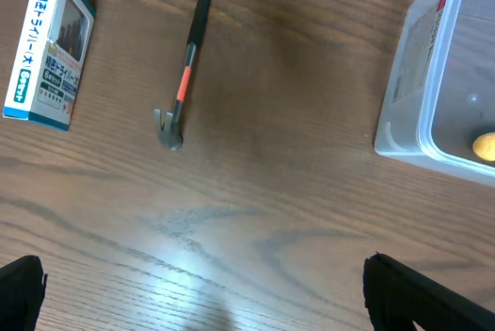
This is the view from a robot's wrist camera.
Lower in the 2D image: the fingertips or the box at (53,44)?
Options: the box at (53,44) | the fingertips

the fingertips

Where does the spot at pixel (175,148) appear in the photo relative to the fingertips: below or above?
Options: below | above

above

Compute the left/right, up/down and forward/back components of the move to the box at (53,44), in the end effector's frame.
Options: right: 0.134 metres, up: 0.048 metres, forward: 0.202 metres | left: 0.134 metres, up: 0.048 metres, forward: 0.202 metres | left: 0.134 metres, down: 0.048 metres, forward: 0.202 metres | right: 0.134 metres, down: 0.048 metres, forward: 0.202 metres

left: 0.134 metres, up: 0.048 metres, forward: 0.202 metres

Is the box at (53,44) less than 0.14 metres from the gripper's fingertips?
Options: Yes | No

No

